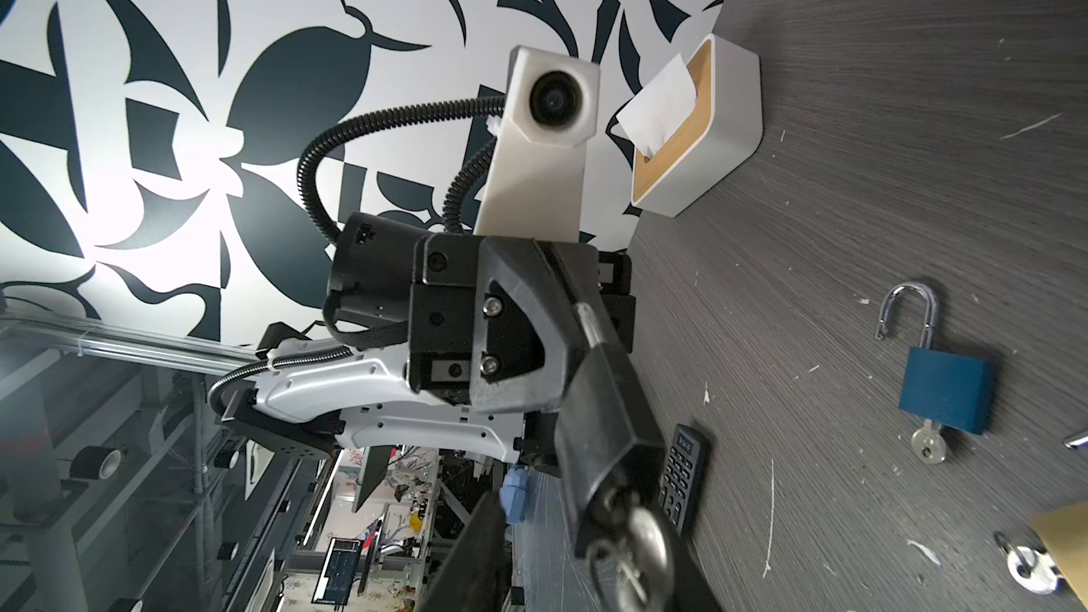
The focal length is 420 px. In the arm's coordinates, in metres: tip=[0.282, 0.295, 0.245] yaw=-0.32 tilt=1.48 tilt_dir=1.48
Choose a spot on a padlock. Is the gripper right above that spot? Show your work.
Padlock: at (949, 382)
Spot straight below the gripper: right of the image
Offset right in the image ≈ -0.001 m
Offset up in the image ≈ 0.085 m
Image right, in the arm's axes = (cos(yaw), sin(yaw)) = (cos(-0.32), sin(-0.32)) = (0.949, -0.315)
Image up, in the arm's axes = (-sin(yaw), cos(yaw)) = (0.315, 0.949)
Move = offset right · image right + offset up · image up = -0.001 · (0.949, -0.315) + 0.085 · (0.315, 0.949) = (0.026, 0.081) m
Goal = tip + move = (0.282, 0.295) + (0.026, 0.081) = (0.308, 0.376) m
Length of the move = √(0.026² + 0.081²) = 0.085 m
Lined up (within 0.02 m)? 0.085 ≥ 0.02, so no
